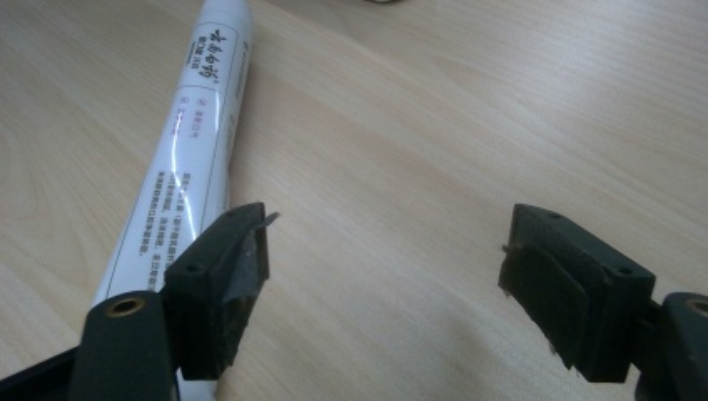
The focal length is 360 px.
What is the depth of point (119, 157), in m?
0.172
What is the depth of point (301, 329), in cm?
12.9
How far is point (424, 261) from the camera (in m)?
0.142
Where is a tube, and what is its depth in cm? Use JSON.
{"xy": [182, 196], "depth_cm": 13.2}
